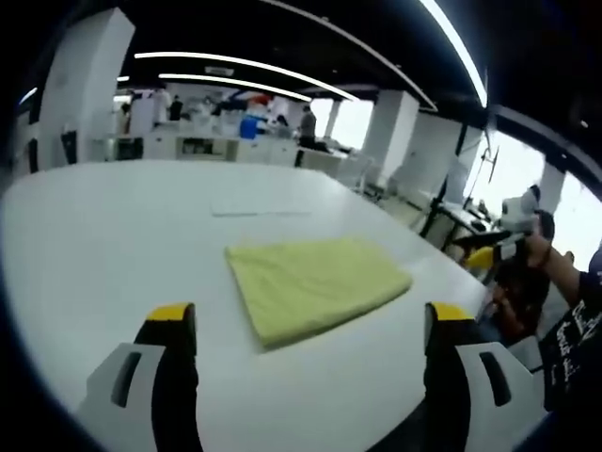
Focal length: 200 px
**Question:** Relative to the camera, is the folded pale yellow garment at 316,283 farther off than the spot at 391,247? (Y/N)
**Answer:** N

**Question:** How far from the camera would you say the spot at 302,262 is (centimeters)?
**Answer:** 41.0 centimeters, roughly.

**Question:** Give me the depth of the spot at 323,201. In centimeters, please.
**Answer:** It's roughly 78.6 centimeters from the lens.

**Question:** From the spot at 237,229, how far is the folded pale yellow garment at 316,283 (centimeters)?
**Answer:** I get 23.2 centimeters.

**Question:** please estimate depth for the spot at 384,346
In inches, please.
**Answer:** It's roughly 10.3 inches from the lens.

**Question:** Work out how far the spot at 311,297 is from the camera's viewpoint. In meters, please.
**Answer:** That's 0.329 meters.

